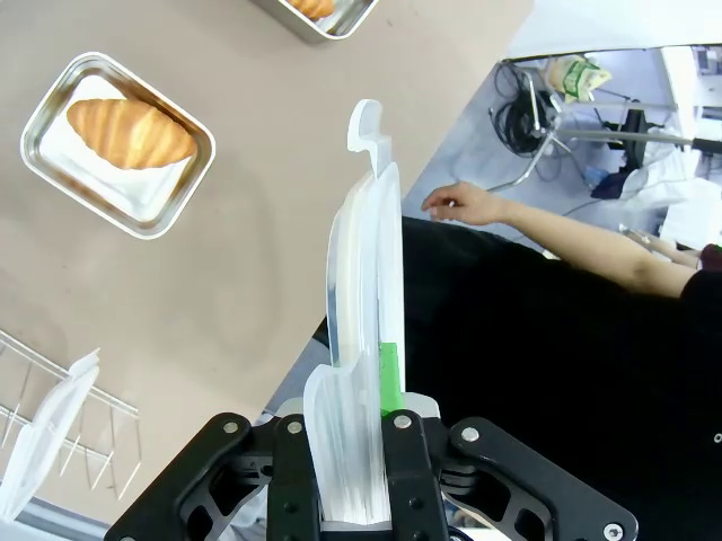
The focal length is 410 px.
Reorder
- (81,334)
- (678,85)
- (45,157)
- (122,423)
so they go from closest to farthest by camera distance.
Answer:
(45,157) → (81,334) → (122,423) → (678,85)

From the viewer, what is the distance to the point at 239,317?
0.493m

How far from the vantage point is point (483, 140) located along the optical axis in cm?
184.3

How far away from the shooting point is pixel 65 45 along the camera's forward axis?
0.975ft

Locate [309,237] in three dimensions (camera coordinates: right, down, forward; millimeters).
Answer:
(-66, -54, 520)

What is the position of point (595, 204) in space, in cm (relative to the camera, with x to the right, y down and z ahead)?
(164.1, -52.7, 253.5)

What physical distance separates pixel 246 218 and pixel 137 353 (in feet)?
0.682

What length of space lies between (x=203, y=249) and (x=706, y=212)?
2.878 m

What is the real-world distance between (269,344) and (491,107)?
1771 mm

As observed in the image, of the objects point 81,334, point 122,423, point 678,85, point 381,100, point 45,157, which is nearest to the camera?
point 45,157

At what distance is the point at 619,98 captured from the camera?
1.907 m

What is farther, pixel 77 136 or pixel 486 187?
pixel 486 187

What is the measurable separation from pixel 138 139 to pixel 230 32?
0.173 m

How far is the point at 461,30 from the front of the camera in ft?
1.878

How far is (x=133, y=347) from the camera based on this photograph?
16.66 inches

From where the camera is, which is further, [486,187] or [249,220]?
[486,187]

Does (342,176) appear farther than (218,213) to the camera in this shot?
Yes

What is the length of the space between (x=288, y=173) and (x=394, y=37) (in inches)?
10.01

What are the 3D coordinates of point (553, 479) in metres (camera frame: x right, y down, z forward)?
(0.044, 0.046, 0.079)

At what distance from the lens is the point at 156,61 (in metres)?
0.360

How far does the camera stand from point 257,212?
1.552 ft

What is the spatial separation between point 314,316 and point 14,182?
41.3 cm

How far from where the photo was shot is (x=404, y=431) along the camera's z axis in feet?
0.326
